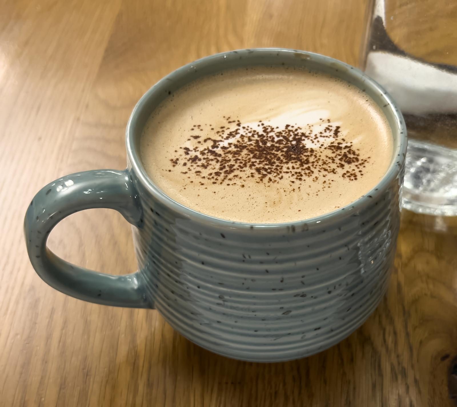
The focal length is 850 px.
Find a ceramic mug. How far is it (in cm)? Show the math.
Position in the image: (235, 257)
Edge pixels: (24, 229), (394, 251)
Size in the image = sqrt((394 - 24)^2 + (251 - 229)^2) = 371 px
Real size: about 12.0 cm
Depth = focal length * real size / size in the image = 850 * 12.0 / 371 = 27.5 cm
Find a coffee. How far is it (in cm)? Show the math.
Position in the image: (266, 145)
Edge pixels: (140, 147), (392, 141)
Size in the image = sqrt((392 - 140)^2 + (147 - 141)^2) = 252 px
Real size: about 9.0 cm
Depth = focal length * real size / size in the image = 850 * 9.0 / 252 = 30.4 cm
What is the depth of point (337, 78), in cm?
32.4
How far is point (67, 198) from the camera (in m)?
0.273
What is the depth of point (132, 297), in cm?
30.3
